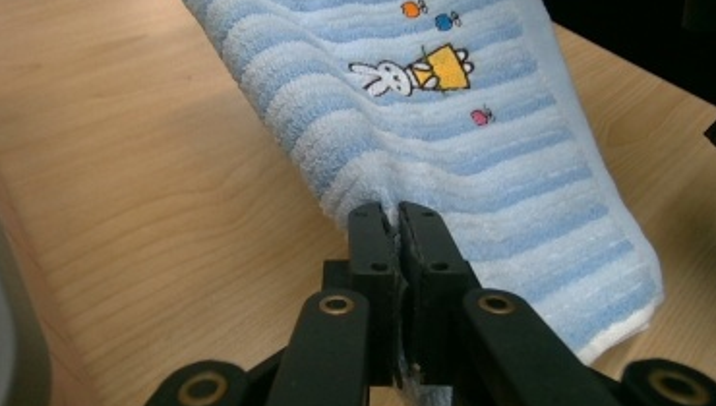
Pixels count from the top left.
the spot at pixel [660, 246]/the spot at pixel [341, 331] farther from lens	the spot at pixel [660, 246]
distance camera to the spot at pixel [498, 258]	17.1 cm
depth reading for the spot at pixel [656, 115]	31.3 cm
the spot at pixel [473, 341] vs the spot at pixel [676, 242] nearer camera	the spot at pixel [473, 341]
